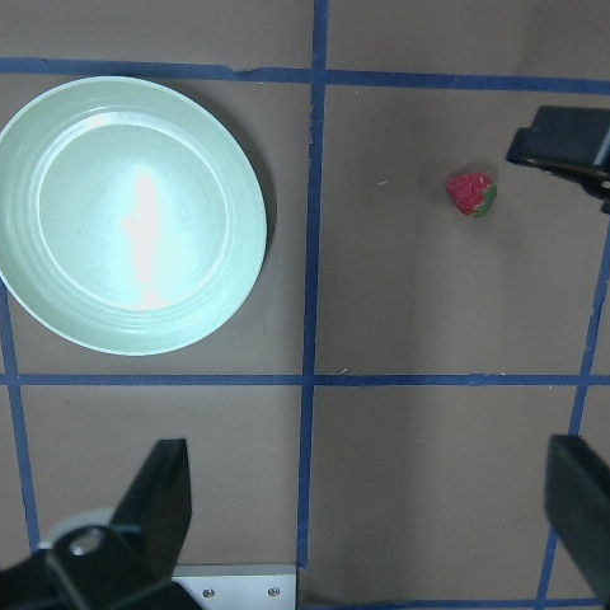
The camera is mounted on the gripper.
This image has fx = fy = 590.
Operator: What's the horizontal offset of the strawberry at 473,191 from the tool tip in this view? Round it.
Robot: Right by 9 cm
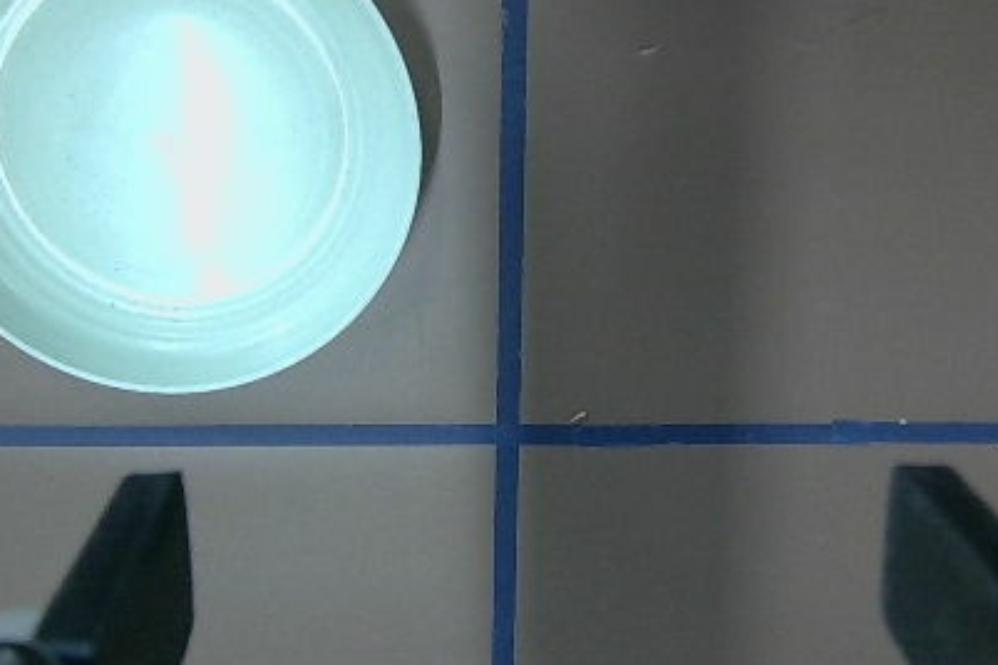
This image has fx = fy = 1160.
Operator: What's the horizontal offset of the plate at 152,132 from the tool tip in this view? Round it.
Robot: Left by 13 cm
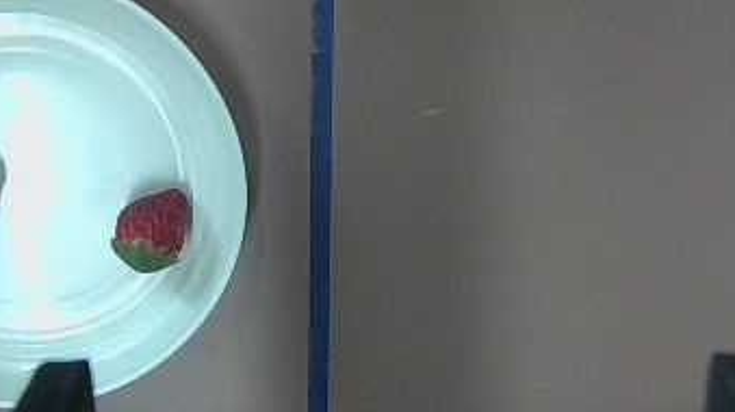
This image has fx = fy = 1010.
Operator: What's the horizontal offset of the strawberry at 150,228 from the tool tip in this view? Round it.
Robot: Left by 9 cm
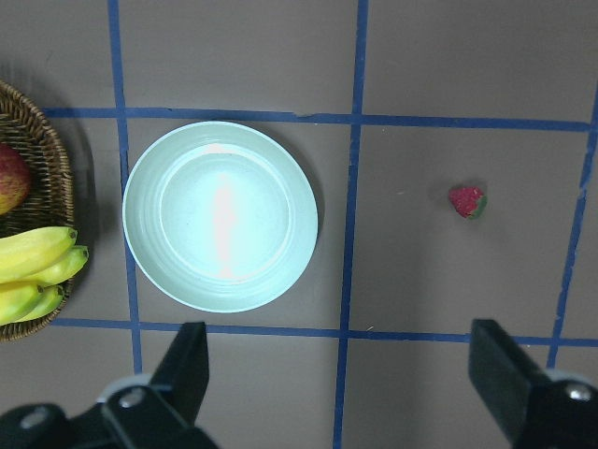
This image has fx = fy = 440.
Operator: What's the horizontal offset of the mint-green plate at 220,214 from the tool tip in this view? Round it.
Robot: Left by 11 cm
